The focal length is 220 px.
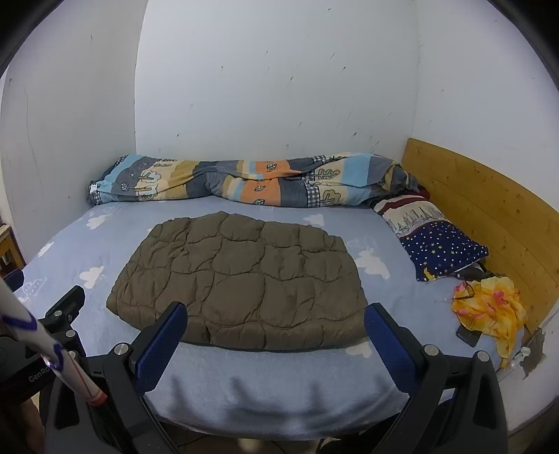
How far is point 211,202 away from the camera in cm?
91.9

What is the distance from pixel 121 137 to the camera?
3.306ft

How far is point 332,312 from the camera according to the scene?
0.369 m

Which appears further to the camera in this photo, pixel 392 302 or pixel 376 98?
pixel 376 98

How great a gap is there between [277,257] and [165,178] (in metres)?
0.793

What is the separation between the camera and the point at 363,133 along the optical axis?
3.899ft

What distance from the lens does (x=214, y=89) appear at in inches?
40.94

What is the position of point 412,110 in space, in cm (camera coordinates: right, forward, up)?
(94.0, 104.6, 90.4)

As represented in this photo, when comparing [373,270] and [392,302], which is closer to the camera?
[392,302]

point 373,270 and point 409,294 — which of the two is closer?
point 409,294

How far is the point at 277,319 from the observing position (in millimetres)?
349

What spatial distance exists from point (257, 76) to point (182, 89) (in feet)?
1.591

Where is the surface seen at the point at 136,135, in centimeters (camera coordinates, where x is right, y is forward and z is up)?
(-100.2, 116.7, 76.3)

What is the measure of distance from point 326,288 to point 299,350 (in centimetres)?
13.4

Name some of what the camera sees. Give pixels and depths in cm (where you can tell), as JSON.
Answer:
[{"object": "starry pillow", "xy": [440, 244], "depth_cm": 59.7}, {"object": "wooden headboard", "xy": [489, 217]}, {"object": "jacket", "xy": [241, 279], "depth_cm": 39.3}, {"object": "rolled striped duvet", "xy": [245, 182], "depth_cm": 92.8}]

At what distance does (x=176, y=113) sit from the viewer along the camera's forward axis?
1.110 meters

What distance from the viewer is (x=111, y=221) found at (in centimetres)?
71.8

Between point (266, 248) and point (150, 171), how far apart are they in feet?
2.895
